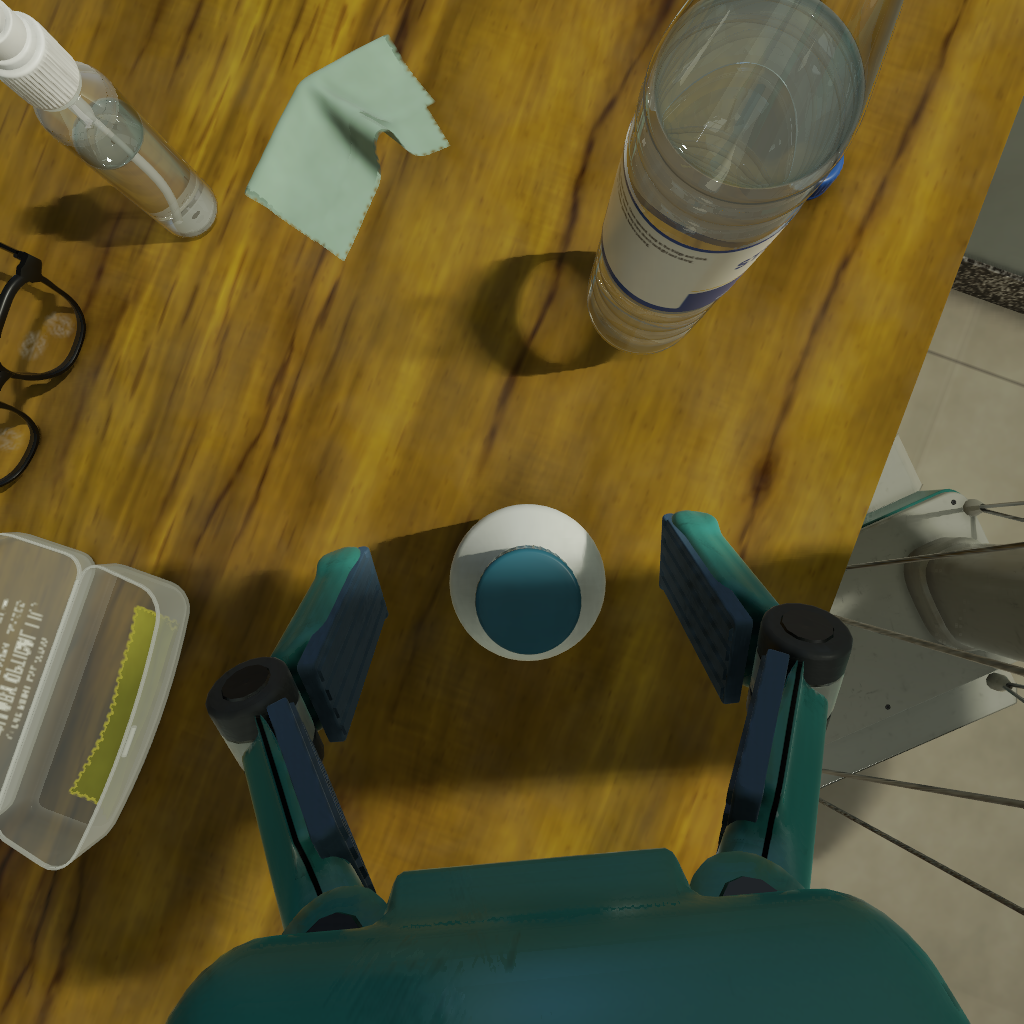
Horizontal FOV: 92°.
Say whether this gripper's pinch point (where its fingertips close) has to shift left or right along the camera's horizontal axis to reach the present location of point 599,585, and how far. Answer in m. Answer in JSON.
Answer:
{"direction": "right", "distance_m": 0.026}

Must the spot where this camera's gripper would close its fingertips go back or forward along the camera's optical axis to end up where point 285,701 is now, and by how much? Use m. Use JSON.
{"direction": "back", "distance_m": 0.045}

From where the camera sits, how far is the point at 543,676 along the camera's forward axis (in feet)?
0.910

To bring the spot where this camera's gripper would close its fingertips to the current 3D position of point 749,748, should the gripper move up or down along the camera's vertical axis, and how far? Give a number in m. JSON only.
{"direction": "down", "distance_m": 0.017}

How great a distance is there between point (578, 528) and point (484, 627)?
5.1 cm

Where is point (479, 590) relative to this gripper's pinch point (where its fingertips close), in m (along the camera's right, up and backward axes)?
(-0.010, -0.002, 0.011)

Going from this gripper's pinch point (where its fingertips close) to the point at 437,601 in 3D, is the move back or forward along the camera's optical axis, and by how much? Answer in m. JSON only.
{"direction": "forward", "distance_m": 0.144}

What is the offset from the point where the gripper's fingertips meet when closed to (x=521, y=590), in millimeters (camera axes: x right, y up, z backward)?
(0, -2, 11)

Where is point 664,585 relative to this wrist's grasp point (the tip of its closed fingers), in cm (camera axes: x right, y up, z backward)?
(4.1, -0.3, -0.3)

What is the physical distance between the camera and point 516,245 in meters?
0.281

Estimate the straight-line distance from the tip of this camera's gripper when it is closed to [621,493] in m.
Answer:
0.157

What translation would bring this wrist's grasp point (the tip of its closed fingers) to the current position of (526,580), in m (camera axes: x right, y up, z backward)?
(0.002, 0.001, 0.011)

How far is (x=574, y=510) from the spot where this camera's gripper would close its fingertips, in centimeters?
14.8

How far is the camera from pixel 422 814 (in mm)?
278

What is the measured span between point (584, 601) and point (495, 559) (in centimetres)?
3.6

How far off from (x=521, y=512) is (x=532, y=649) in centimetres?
4.8

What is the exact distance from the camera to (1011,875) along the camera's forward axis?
0.994 meters

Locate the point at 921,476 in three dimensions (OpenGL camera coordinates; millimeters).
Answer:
(843, 73, -1010)

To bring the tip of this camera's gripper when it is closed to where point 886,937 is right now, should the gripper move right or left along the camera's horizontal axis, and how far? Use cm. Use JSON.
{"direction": "right", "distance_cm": 3.0}

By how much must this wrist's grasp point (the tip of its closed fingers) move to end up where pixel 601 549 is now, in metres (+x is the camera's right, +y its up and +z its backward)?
(0.049, -0.003, -0.142)
